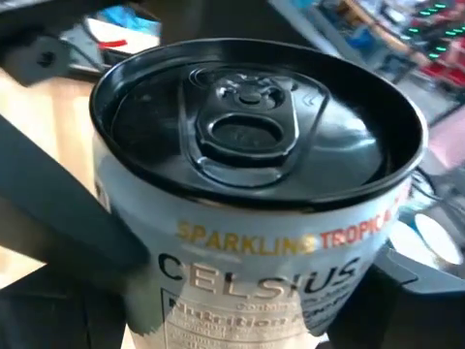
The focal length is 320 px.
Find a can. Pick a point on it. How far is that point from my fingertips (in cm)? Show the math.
Where the fingertips would meet: at (226, 226), depth: about 10.9 cm
Can: at (261, 141), depth: about 6.4 cm
Forward = object depth - fingertip depth = 6.4 - 10.9 = -4.5 cm
Right of the fingertips: about 0.3 cm
Down from the fingertips: about -2.5 cm
Total distance = sqrt(forward^2 + right^2 + down^2) = sqrt((-4.5)^2 + 0.3^2 + (-2.5)^2) = 5.2 cm
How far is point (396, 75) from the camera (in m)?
3.21
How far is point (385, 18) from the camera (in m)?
3.05
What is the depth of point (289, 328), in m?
0.07
